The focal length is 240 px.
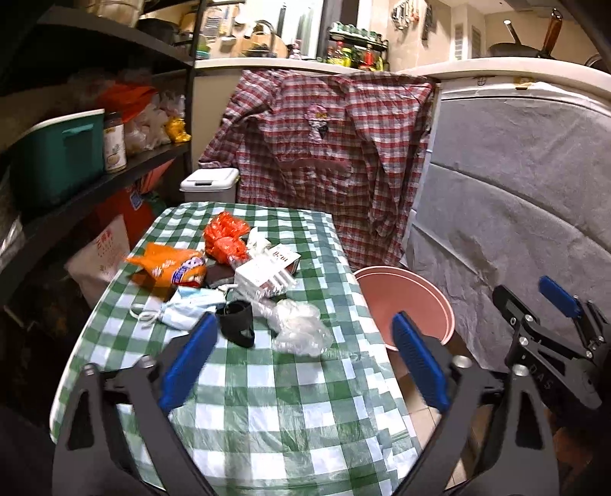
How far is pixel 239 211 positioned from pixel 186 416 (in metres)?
0.53

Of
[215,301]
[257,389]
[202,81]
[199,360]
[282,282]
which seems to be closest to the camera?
[199,360]

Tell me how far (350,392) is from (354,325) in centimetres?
11.3

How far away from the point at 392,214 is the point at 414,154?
0.699 ft

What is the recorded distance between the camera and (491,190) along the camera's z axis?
1.192 ft

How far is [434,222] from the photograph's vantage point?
0.56 meters

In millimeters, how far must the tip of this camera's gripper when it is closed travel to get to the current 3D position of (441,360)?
80

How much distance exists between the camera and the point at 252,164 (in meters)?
0.93

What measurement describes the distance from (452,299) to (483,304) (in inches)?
3.90

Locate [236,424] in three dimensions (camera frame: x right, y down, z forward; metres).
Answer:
(-0.075, 0.189, 0.191)

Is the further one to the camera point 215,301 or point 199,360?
point 215,301

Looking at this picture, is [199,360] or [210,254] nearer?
[199,360]

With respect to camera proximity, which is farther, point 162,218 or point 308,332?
point 162,218

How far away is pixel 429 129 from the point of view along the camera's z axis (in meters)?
0.57

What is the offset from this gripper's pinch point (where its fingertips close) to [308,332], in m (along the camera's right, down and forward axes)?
(0.003, 0.061, 0.125)

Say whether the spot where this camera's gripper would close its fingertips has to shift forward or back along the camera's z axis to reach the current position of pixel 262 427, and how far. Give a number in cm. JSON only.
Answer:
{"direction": "forward", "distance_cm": 6.3}

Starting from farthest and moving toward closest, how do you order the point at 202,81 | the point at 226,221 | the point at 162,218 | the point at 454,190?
the point at 202,81, the point at 162,218, the point at 454,190, the point at 226,221

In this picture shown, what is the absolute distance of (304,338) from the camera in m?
0.25

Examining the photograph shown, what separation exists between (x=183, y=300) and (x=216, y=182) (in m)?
0.58

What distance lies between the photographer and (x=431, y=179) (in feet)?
1.87

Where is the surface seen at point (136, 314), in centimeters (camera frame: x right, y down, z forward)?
(-26.5, 10.3, 28.8)

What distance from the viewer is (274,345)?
9.31 inches

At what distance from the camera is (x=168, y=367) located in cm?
6.6

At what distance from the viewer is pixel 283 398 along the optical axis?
0.23 meters

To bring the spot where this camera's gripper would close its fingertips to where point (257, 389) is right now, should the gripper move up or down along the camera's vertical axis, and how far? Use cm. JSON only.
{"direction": "down", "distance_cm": 13.0}

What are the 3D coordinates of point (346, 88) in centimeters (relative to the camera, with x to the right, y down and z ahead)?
(14.0, -55.0, 66.4)

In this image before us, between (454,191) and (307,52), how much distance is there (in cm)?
142.6
